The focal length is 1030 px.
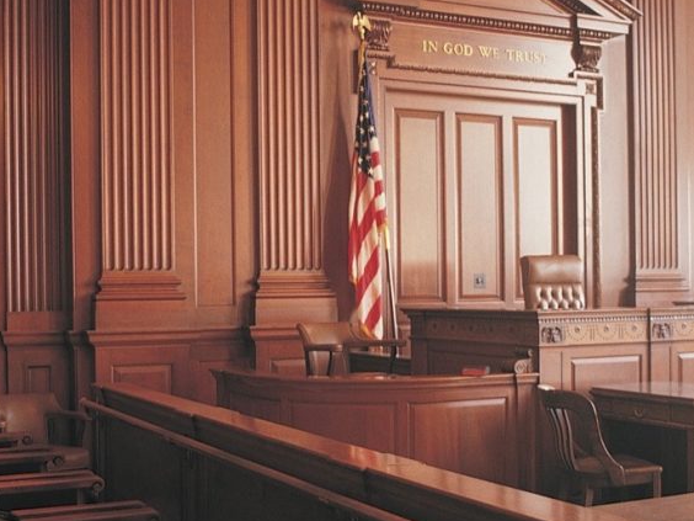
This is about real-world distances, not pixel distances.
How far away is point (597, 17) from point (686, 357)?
3.56 metres

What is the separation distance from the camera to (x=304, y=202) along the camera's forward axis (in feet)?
26.1

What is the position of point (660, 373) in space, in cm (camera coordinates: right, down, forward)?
(205, 74, 689)

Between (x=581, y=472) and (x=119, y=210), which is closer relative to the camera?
(x=581, y=472)

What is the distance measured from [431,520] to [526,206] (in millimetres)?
6868

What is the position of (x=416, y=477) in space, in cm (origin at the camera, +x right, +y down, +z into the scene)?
(17, 53, 254)

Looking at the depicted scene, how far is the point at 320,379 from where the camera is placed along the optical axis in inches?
229

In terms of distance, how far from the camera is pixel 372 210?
25.9 ft

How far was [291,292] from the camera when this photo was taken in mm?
7717

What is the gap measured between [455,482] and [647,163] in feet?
25.0

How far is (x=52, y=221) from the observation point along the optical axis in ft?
23.2

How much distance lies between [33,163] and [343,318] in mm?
2632

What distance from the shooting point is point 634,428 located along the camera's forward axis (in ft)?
21.4

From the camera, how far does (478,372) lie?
20.3 feet

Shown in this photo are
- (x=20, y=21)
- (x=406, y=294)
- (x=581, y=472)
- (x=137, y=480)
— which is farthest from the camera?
(x=406, y=294)

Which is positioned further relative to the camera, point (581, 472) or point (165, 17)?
point (165, 17)

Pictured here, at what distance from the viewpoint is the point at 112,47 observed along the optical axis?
7151mm

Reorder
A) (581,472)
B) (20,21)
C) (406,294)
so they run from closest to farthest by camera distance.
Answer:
(581,472), (20,21), (406,294)

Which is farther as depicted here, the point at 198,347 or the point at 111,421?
the point at 198,347

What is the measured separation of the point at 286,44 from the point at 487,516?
609 centimetres

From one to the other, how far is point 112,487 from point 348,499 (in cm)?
246

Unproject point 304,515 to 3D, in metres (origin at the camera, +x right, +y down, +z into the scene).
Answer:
(-0.13, 0.75, 3.03)

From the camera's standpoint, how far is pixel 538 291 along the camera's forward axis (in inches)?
296
